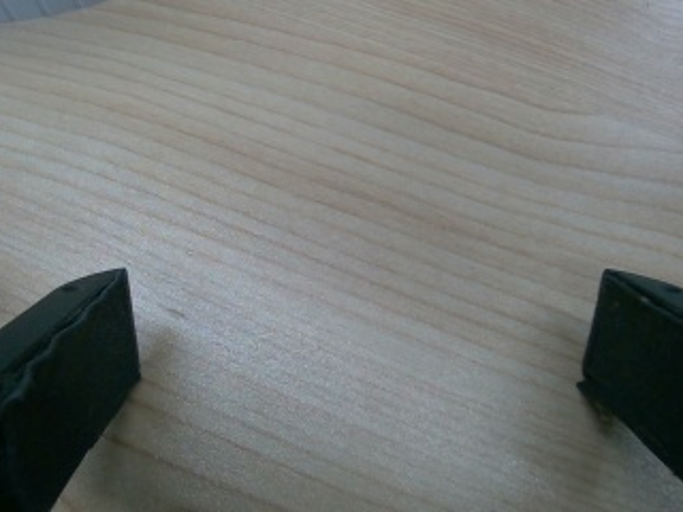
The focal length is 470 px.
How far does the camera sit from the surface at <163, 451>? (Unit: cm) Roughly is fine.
9 centimetres, roughly.
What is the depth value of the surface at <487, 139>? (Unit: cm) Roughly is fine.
About 12 centimetres from the camera.
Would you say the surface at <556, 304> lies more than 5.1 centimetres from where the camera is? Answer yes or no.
yes
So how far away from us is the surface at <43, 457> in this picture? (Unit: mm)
Somewhere near 58 millimetres.
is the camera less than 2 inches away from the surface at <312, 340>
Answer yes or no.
no
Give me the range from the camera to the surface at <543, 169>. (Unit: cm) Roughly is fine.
Its depth is about 12 centimetres.
